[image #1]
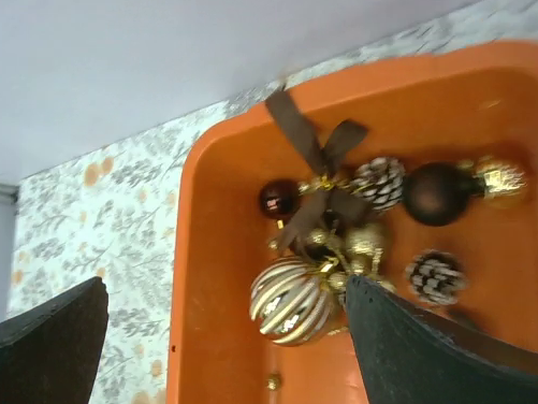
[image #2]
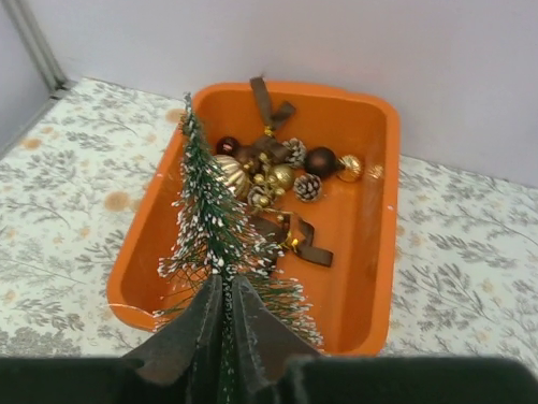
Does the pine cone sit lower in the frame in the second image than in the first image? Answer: no
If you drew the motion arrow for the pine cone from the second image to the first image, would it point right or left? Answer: right
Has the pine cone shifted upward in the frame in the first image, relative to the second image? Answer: no
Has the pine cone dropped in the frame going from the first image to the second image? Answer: no
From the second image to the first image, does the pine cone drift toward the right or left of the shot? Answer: right
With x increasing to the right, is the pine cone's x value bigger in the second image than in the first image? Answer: no
